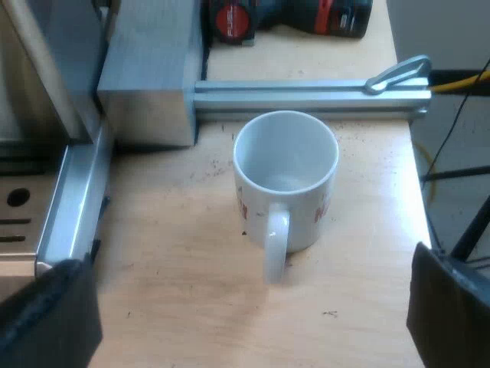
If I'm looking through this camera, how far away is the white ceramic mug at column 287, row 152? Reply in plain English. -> The depth of the white ceramic mug at column 287, row 152 is 16.1 inches.
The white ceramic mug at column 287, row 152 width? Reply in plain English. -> The width of the white ceramic mug at column 287, row 152 is 2.9 inches.
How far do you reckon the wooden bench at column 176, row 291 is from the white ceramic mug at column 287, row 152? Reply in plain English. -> Between the wooden bench at column 176, row 291 and the white ceramic mug at column 287, row 152, the distance is 6.0 inches.
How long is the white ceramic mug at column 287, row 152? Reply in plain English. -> The actual length of the white ceramic mug at column 287, row 152 is close to 4.8 inches.
